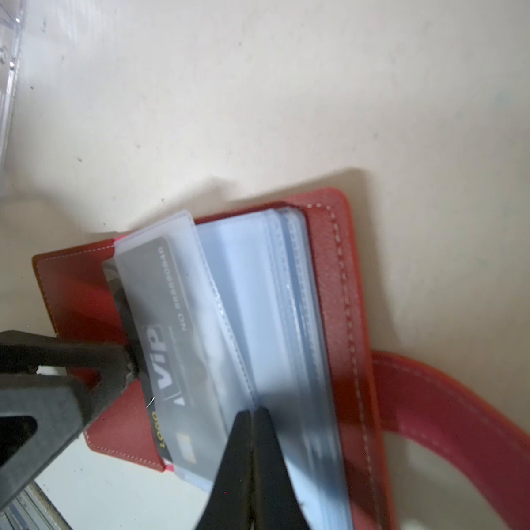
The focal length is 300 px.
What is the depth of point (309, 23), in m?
0.07
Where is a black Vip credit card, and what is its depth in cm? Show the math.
Pixel: (189, 424)
Endpoints: (145, 243), (200, 475)
Size in the image = sqrt((200 - 145)^2 + (475 - 243)^2) = 238 px
True size ≈ 8.8 cm
Depth = focal length * true size / size in the image = 300 * 8.8 / 238 = 11.1 cm
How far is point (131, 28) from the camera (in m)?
0.09
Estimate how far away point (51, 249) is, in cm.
14.7
